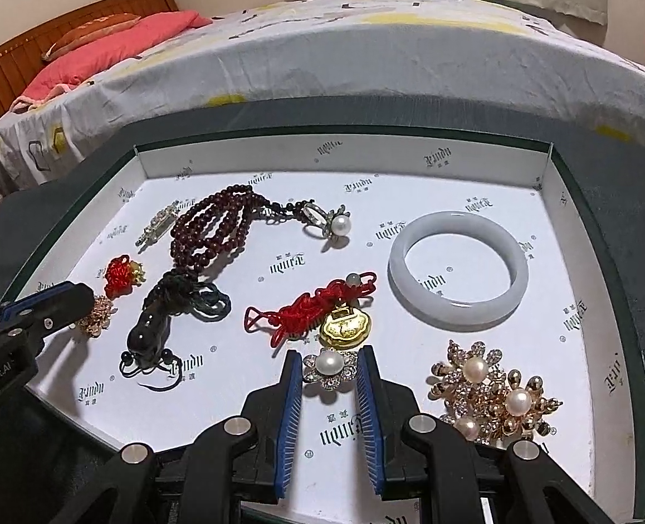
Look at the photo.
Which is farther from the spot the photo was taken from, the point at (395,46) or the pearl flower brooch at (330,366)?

the point at (395,46)

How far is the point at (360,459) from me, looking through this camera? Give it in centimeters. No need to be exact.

11 cm

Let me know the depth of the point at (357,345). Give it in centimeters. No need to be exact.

14 cm

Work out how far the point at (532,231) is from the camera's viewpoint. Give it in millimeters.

168 mm

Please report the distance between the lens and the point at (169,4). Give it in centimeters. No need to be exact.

154 cm

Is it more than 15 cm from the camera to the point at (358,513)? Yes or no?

no

